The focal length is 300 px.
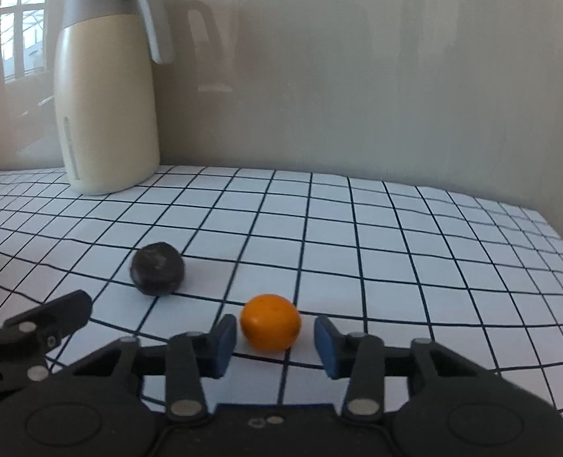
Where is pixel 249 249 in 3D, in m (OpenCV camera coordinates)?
(-0.026, 0.017, 0.242)

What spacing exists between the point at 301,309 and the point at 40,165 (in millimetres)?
567

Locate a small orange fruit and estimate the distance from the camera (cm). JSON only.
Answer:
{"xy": [269, 322], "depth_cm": 14.5}

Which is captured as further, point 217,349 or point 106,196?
point 106,196

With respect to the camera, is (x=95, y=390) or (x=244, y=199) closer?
(x=95, y=390)

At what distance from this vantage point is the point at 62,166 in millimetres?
432

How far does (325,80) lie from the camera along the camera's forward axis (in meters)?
0.333

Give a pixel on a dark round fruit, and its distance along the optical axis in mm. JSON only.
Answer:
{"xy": [158, 268], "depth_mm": 185}

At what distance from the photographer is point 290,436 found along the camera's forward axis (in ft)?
0.152

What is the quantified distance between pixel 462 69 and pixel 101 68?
16.70 inches

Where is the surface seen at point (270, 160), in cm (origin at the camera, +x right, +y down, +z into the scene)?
(-1.4, -9.1, 39.6)

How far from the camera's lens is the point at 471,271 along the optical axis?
22.7cm

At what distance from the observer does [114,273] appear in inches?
8.19

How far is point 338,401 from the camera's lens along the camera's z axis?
13.4 cm

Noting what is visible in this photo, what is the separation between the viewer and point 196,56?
1.088 ft

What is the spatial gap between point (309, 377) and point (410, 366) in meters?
0.083

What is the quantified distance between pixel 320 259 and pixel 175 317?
11.8 cm

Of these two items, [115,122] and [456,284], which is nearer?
[456,284]

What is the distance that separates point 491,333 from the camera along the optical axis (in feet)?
0.552
